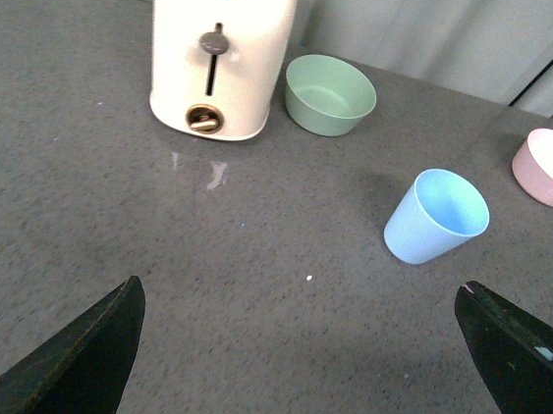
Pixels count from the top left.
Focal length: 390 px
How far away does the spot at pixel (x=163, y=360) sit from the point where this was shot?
The depth is 0.30 m.
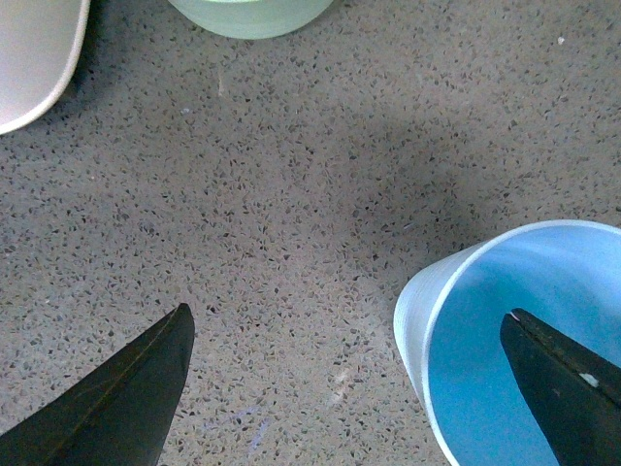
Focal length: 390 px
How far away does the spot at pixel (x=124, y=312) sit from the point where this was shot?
The depth is 0.18 m.
